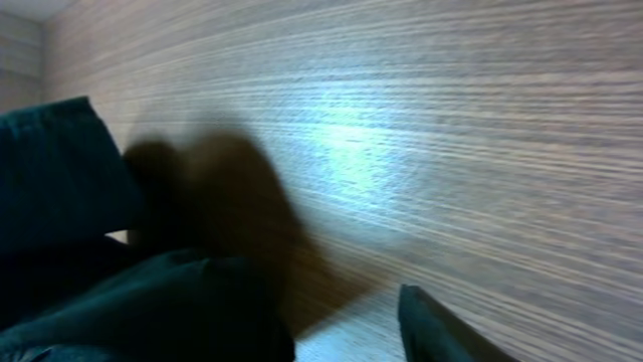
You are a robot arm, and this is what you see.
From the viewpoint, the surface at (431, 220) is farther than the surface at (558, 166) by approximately 1.2 in.
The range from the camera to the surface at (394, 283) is 6.7 in.
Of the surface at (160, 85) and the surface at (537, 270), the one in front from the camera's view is the surface at (537, 270).
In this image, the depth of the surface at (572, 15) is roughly 4.9 in.
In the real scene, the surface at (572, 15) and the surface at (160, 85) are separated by 13.1 in, point to point.
